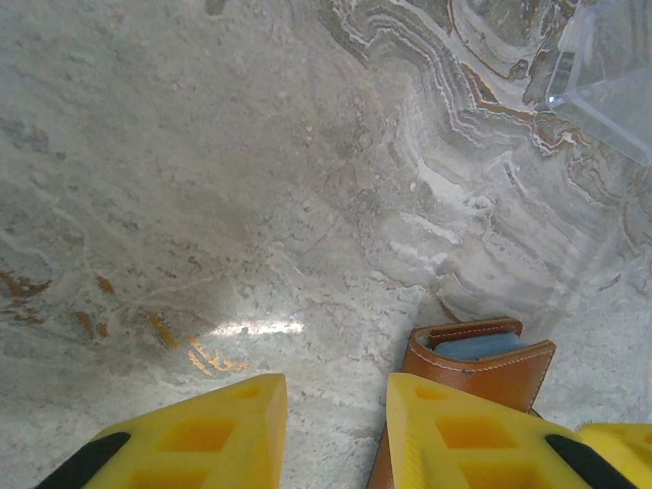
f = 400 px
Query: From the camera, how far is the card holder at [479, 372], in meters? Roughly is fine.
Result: 0.13 meters
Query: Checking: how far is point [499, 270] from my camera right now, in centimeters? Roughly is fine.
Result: 17 centimeters
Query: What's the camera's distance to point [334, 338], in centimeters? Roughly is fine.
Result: 13 centimeters
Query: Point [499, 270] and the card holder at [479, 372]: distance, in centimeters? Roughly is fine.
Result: 5 centimeters
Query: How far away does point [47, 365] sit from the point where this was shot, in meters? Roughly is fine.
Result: 0.09 meters
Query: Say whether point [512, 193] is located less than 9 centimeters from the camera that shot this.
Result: no
